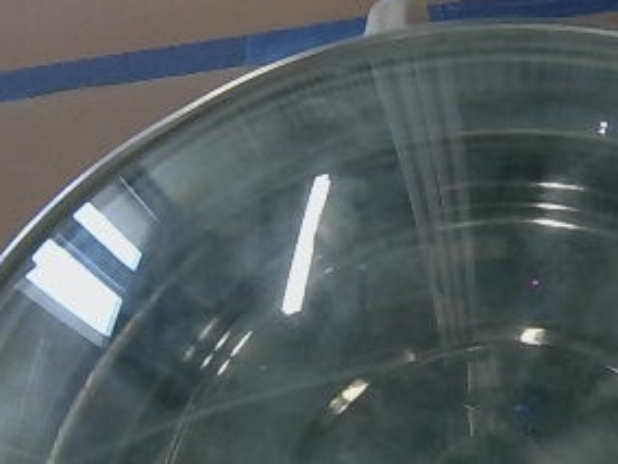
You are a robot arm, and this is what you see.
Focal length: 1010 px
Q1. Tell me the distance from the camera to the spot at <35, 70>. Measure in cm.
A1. 35 cm

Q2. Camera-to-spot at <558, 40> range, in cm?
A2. 18 cm

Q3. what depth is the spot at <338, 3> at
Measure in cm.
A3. 33 cm

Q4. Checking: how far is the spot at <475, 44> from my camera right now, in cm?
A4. 19 cm

